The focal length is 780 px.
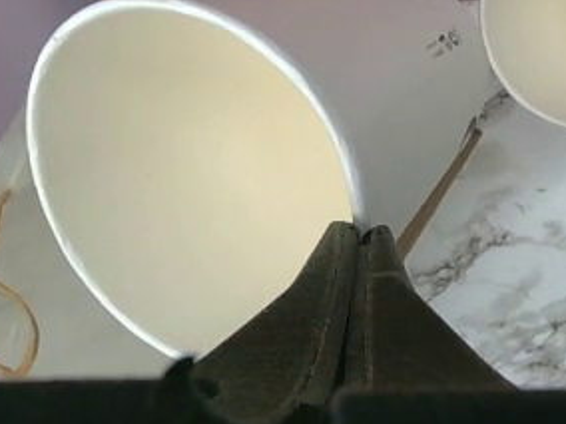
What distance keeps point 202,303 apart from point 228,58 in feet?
0.195

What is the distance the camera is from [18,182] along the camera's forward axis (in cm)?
34.7

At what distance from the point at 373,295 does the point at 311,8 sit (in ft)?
0.262

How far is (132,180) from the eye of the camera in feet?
0.653

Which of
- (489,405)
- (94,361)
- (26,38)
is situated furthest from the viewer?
(26,38)

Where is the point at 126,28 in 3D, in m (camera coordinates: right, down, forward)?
(-0.033, -0.039, 0.167)

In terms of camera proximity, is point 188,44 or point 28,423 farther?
point 188,44

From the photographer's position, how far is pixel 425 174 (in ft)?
0.600

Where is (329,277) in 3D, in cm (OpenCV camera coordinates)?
(0.7, 0.9, 10.9)

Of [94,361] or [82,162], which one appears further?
[94,361]

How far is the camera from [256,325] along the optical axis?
0.311 ft

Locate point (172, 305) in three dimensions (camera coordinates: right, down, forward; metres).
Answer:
(-0.026, 0.022, 0.194)

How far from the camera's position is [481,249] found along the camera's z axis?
1.687ft

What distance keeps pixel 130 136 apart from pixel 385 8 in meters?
0.069

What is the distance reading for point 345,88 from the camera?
147 millimetres

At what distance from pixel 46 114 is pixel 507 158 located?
0.367m

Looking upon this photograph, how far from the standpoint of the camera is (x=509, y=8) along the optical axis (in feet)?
1.005

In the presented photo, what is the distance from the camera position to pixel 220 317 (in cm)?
19.2

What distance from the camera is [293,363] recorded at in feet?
0.268

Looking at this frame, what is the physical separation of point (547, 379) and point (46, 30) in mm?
455

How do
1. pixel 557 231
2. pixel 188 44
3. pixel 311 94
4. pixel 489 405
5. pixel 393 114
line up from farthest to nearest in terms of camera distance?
pixel 557 231, pixel 188 44, pixel 393 114, pixel 311 94, pixel 489 405

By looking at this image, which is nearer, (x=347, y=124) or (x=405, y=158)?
(x=347, y=124)

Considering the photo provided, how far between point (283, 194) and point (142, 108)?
0.136 ft
